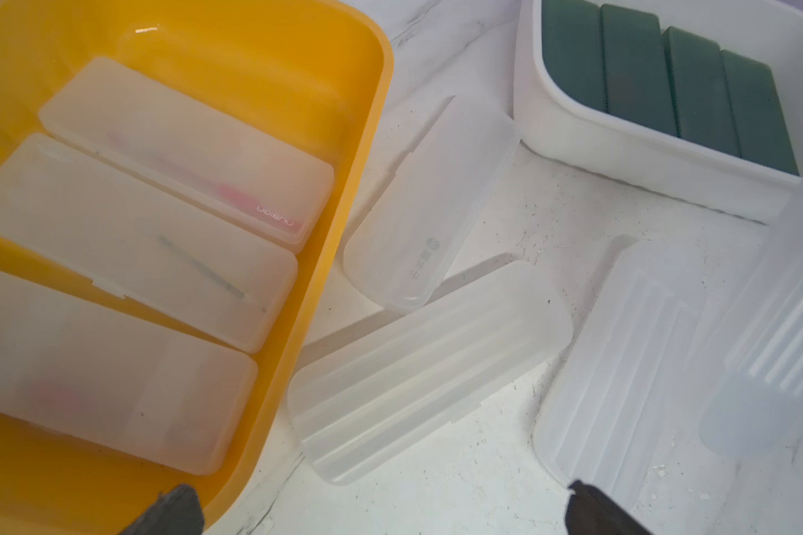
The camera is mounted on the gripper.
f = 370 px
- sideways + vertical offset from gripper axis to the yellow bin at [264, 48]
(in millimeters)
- Left 110 millimetres, up 122 millimetres.
